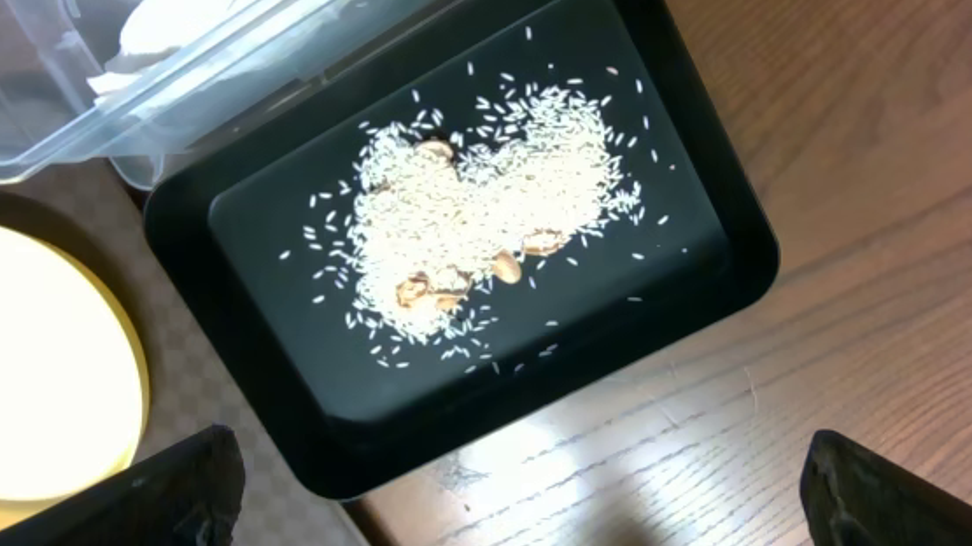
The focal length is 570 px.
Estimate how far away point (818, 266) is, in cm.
30.8
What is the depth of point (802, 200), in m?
0.302
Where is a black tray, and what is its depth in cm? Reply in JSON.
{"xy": [363, 419], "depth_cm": 33.2}
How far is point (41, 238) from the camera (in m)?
0.320
